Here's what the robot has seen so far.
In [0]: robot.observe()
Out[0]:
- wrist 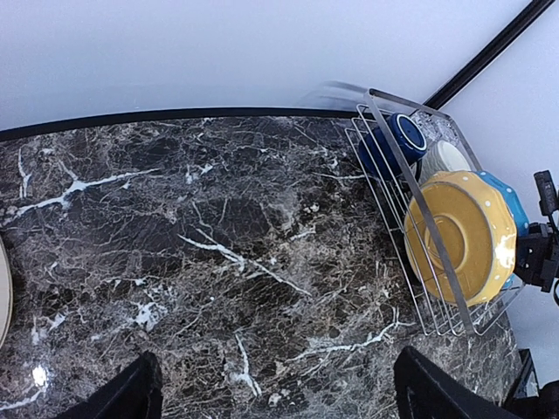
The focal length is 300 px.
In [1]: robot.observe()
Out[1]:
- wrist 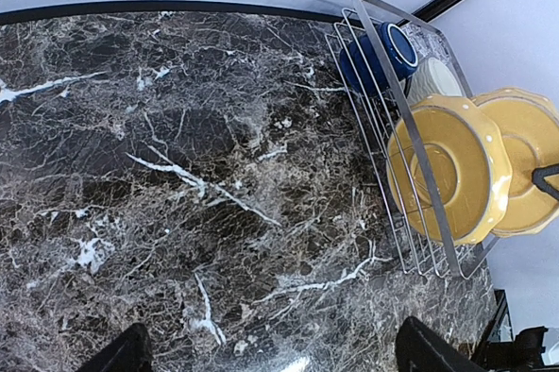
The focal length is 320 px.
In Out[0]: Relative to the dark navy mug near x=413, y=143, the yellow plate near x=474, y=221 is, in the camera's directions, 3 cm to the right, 12 cm down and 11 cm back.
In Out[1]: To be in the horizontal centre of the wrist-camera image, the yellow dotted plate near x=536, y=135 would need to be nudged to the left.
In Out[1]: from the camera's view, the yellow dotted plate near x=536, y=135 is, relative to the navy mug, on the right.
